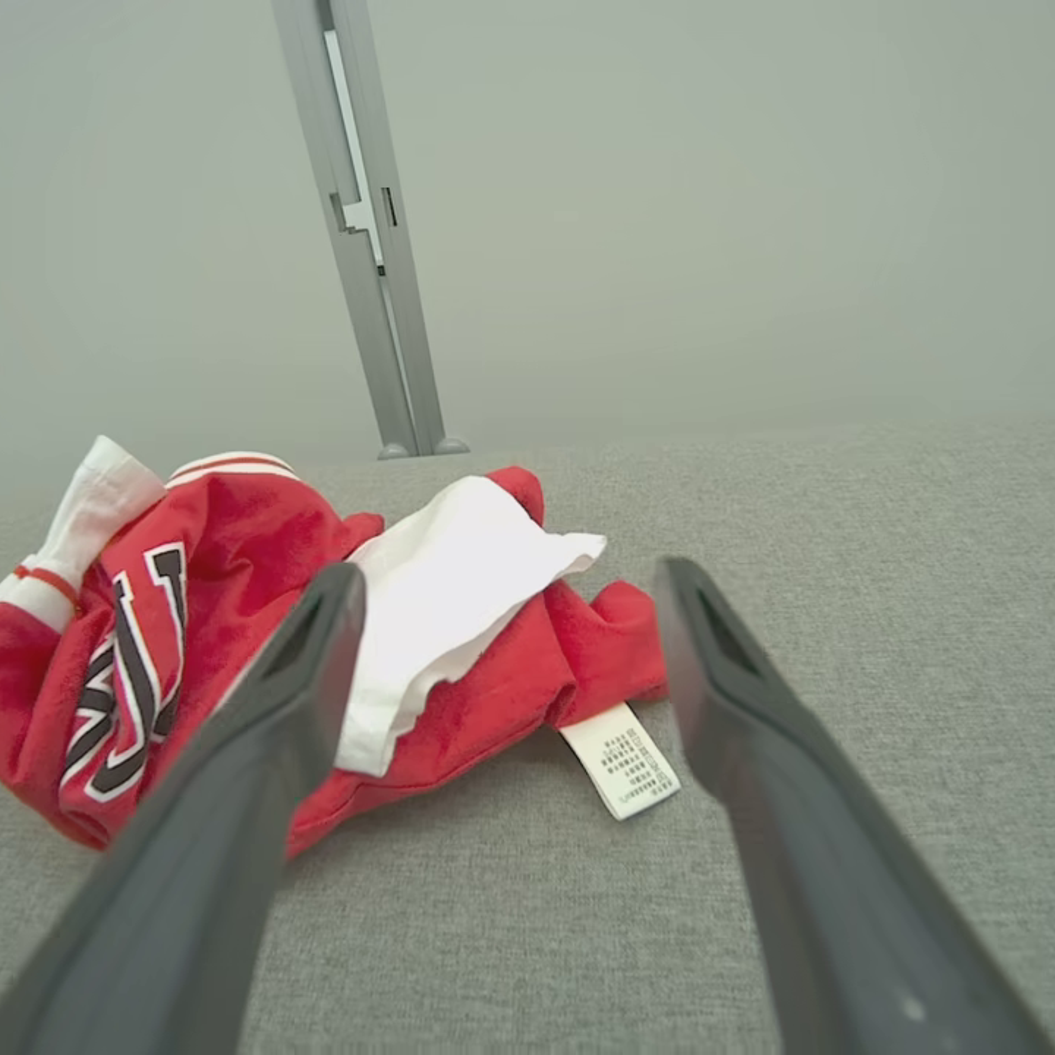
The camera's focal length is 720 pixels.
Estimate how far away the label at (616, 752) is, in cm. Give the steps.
Actual size ≈ 3.1 cm
Opposite edges: (593, 715), (651, 807)
Apparent size = sqrt((651 - 593)^2 + (807 - 715)^2) = 109 px
Depth = focal length * actual size / apparent size = 720 * 3.1 / 109 = 20.5 cm
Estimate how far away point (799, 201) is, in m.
0.636
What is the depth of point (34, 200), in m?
0.701
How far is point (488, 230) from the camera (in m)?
0.676
